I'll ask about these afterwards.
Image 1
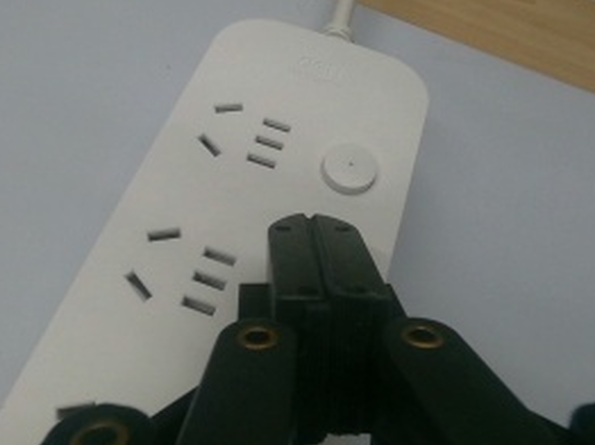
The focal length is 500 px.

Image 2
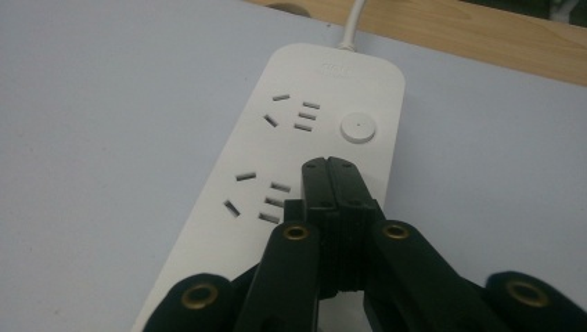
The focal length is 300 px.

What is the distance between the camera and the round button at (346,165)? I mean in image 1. approx. 12.5 cm
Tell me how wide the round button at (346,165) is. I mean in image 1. approx. 1.3 cm
